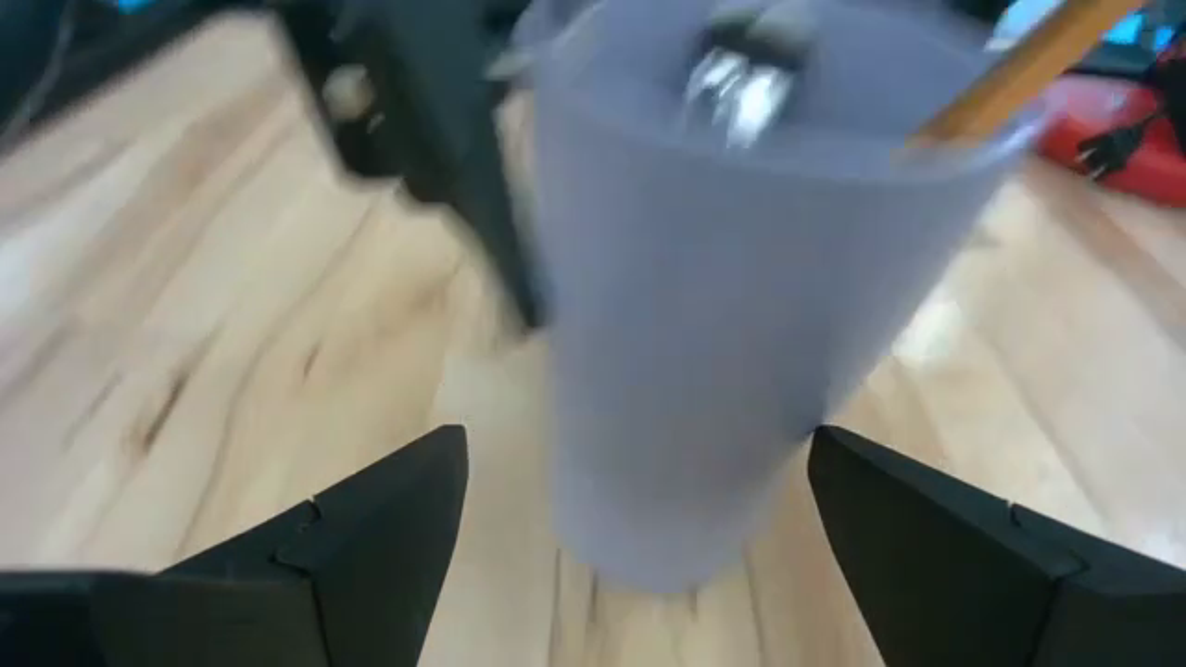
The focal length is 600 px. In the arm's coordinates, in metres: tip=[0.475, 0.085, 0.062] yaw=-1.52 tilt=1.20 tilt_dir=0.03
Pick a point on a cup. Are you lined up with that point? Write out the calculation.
Cup: at (731, 317)
Spot straight below the gripper: (652, 443)
Error right in the image ≈ 0.008 m
Error up in the image ≈ -0.001 m
Image right, in the arm's axes = (cos(yaw), sin(yaw)) = (cos(-1.52), sin(-1.52)) = (0.051, -0.999)
Image up, in the arm's axes = (-sin(yaw), cos(yaw)) = (0.999, 0.051)
Move = error right × image right + error up × image up = 0.008 × (0.051, -0.999) + (-0.001) × (0.999, 0.051) = (-0.001, -0.008) m
Target = tip + move = (0.475, 0.085) + (-0.001, -0.008) = (0.474, 0.077) m
Length of the move = √((-0.001)² + (-0.008)²) = 0.008 m
Lined up (within 0.02 m)? 0.008 < 0.02, so yes
